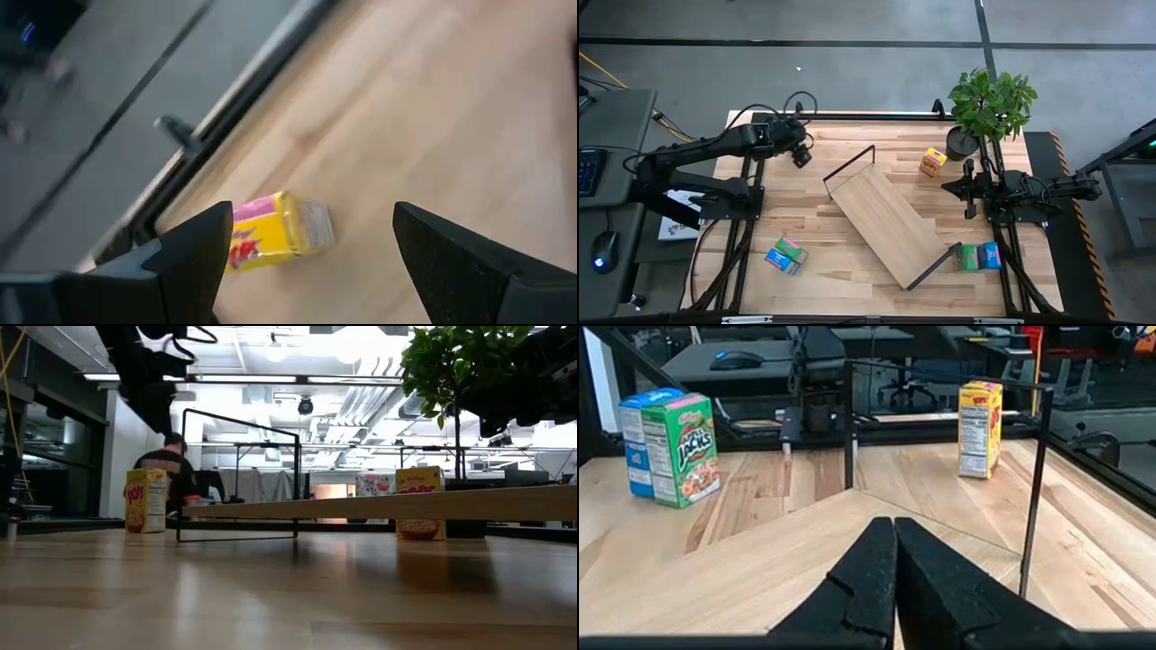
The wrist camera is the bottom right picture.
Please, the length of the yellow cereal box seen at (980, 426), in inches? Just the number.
5.1
